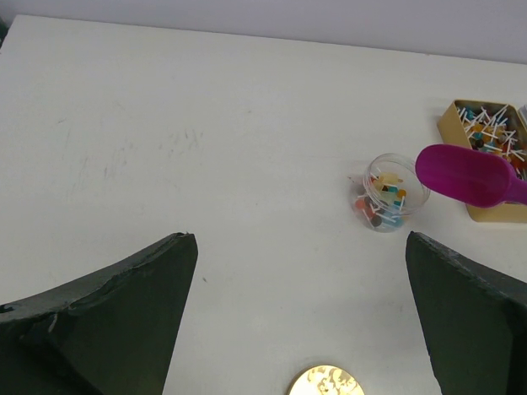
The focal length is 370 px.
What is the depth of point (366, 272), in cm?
44.3
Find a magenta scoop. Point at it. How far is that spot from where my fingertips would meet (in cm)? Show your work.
Where the fingertips would meet: pixel (298, 241), depth ≈ 14.9 cm
Magenta scoop: pixel (467, 175), depth ≈ 39.8 cm
Ahead = object depth − fingertip depth = 39.8 − 14.9 = 24.9 cm
Right of the fingertips ≈ 18.1 cm
Down from the fingertips ≈ -4.1 cm
Total distance = √(ahead² + right² + down²) = √(24.9² + 18.1² + (-4.1)²) = 31.1 cm
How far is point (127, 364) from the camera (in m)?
0.094
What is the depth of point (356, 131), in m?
0.564
